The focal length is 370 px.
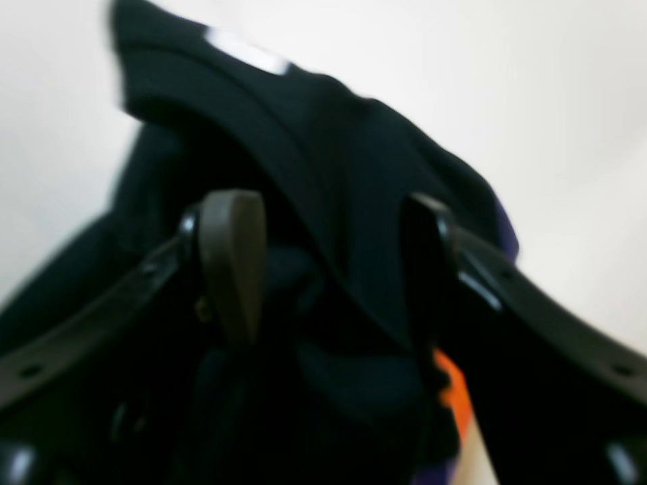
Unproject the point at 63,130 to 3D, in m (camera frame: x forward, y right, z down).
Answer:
(0.258, -0.181, -0.078)

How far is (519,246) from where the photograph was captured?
0.236 metres

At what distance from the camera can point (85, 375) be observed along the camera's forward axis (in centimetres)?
5.6

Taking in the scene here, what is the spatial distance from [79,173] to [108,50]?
11.1 cm

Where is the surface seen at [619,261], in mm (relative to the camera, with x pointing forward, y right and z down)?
(236, 194, 12)

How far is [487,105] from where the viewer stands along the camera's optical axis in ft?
0.916

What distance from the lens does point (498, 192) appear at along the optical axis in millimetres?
251

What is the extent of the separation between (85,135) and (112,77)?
55mm

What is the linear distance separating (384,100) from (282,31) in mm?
105

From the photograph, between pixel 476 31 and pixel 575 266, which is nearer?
pixel 575 266

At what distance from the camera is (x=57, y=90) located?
0.271 meters

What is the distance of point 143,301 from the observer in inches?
2.82

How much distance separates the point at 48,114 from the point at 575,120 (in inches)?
15.25

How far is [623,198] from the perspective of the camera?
253 millimetres

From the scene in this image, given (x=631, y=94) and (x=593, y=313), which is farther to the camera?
(x=631, y=94)

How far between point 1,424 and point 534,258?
25.9 centimetres

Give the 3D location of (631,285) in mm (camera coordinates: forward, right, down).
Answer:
(230, 196, 28)

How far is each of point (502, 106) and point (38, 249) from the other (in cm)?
33.1

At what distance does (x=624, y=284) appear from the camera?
0.230 meters

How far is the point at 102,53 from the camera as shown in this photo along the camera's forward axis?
286 millimetres
